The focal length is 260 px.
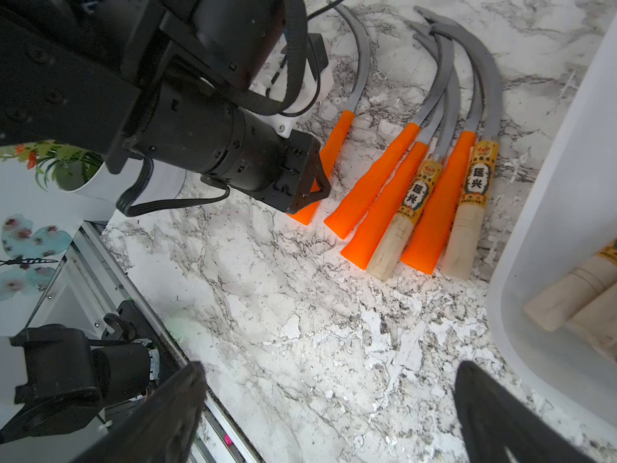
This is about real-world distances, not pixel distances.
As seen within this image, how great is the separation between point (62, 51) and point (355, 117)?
0.923 ft

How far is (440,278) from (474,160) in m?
0.11

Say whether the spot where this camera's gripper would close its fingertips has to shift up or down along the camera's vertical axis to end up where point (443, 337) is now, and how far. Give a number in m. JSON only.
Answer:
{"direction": "down", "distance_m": 0.043}

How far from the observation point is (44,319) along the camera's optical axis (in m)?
0.49

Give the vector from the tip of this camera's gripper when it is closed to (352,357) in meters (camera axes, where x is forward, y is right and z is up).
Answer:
(0.173, 0.041, -0.072)

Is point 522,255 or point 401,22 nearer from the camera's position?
point 522,255

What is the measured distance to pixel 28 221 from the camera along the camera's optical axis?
0.46 m

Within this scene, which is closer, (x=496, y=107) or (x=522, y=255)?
(x=522, y=255)

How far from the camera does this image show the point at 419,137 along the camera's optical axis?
11.15 inches

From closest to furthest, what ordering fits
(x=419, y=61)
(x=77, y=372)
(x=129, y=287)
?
1. (x=77, y=372)
2. (x=419, y=61)
3. (x=129, y=287)

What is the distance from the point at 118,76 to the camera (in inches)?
4.46

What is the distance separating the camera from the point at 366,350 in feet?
0.86

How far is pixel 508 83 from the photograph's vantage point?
261 mm

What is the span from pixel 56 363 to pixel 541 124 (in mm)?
520

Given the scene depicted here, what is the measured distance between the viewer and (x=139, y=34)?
0.375 feet

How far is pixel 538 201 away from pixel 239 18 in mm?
209

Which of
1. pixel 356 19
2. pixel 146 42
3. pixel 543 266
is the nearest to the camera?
pixel 146 42

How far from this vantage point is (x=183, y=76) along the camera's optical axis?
0.14m

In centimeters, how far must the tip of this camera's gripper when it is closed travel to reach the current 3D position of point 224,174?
13.6

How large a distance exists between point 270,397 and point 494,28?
18.19 inches

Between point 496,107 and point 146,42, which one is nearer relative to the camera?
point 146,42

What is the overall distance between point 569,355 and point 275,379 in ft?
0.90

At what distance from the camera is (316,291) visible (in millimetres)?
300

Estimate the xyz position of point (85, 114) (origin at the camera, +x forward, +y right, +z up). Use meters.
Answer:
(0.110, -0.090, 0.045)

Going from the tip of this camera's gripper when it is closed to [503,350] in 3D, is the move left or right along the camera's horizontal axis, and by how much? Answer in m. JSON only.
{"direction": "right", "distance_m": 0.122}

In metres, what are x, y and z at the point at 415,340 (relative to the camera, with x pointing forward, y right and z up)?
(0.248, 0.105, -0.099)

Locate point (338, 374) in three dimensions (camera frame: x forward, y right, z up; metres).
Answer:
(0.271, 0.033, -0.139)
